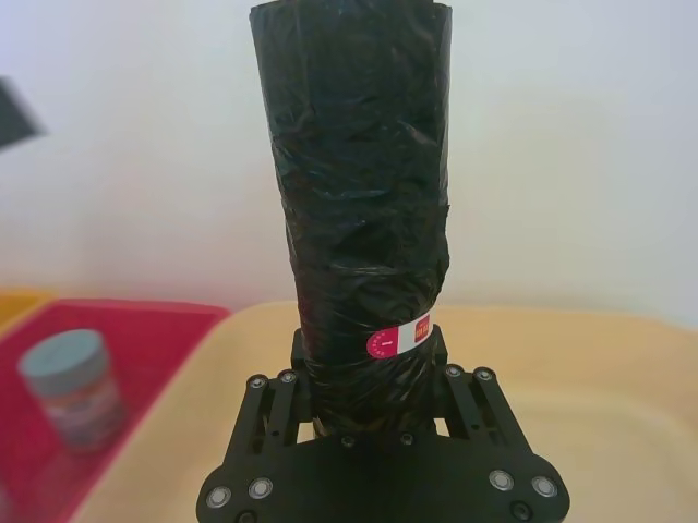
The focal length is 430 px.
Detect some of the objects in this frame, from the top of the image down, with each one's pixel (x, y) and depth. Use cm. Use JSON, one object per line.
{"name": "red plastic bin", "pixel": [147, 341], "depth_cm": 37.5}
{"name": "jar with grey lid", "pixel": [69, 373], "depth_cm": 28.2}
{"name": "beige plastic bin", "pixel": [611, 401], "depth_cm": 32.5}

